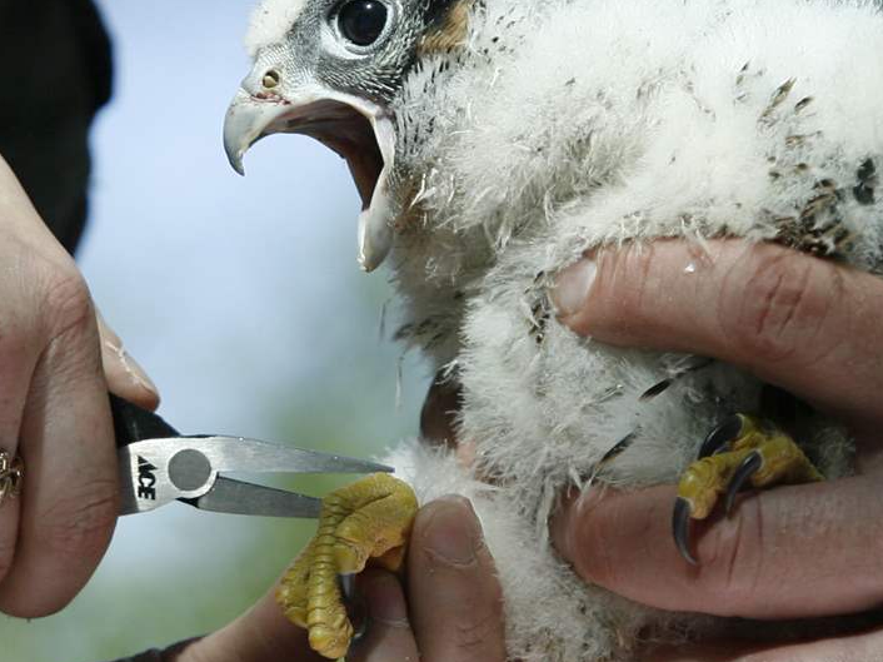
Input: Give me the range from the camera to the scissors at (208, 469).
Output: 41.5 cm
